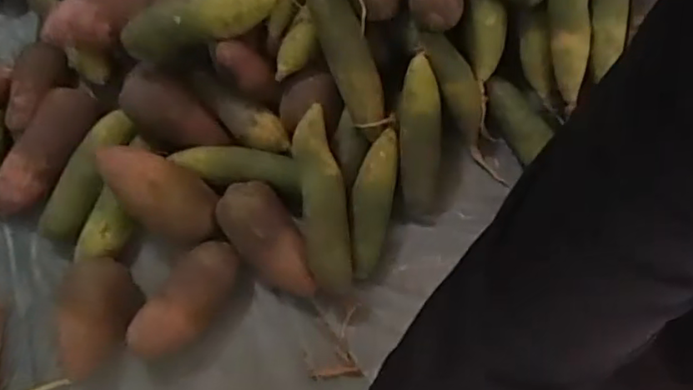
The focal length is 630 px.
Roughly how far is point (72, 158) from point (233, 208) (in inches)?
8.46

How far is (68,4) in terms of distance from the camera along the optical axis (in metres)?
0.869

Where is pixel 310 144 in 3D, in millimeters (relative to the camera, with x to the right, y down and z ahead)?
(-40, -62, 783)

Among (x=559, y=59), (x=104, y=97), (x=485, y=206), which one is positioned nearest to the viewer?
(x=559, y=59)

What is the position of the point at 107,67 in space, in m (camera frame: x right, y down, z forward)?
(-0.316, -0.173, 0.911)

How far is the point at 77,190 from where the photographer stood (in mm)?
837

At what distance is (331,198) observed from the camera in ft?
2.547

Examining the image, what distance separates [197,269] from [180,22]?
0.298 m

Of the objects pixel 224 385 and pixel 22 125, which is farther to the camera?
pixel 22 125

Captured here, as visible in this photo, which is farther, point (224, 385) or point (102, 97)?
point (102, 97)

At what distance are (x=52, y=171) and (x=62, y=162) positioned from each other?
0.016 meters

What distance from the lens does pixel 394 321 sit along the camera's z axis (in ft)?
2.668

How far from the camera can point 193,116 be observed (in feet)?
2.773

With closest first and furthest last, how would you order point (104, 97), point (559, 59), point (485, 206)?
point (559, 59), point (485, 206), point (104, 97)

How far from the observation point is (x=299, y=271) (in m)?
0.767

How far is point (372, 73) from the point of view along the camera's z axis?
0.769m

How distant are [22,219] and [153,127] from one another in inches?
8.40

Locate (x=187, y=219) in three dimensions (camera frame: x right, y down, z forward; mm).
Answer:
(-185, 29, 795)

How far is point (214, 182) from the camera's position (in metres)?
0.854

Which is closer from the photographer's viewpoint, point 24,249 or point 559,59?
point 559,59

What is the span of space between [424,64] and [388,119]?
8.4 cm

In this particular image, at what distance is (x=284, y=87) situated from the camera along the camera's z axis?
2.835 ft

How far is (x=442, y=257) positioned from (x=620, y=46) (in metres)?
0.364
